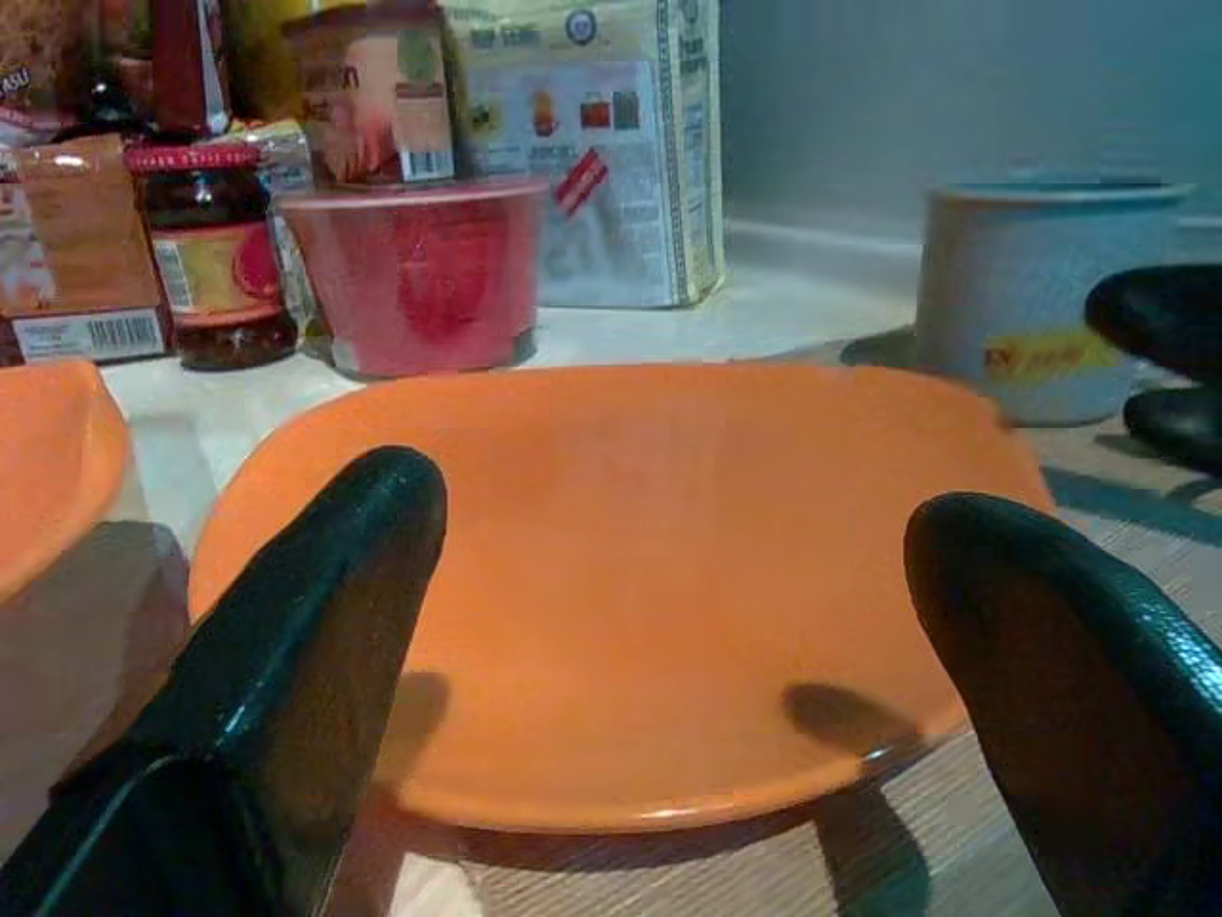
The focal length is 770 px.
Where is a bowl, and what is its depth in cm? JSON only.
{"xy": [422, 276], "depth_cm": 34.3}
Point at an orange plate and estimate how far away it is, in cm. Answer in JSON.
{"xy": [65, 447], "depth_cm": 15.4}
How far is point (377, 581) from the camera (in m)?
0.079
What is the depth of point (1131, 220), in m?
0.250
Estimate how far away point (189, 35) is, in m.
0.387
